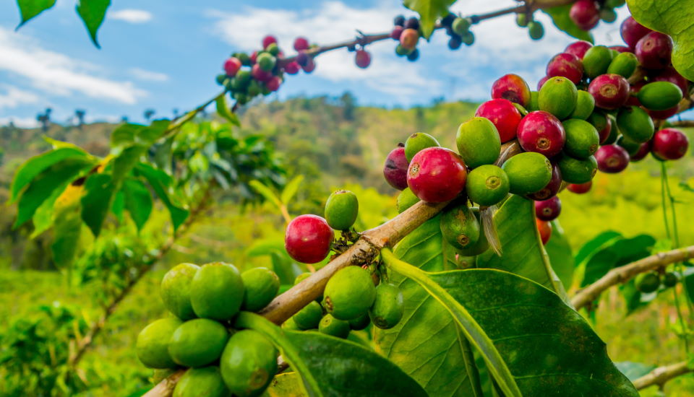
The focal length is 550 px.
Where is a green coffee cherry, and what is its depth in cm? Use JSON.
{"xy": [197, 342], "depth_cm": 12.6}
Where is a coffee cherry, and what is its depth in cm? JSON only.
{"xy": [437, 175], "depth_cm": 14.7}
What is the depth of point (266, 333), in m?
0.130
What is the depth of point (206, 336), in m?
0.127
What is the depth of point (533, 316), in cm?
14.7
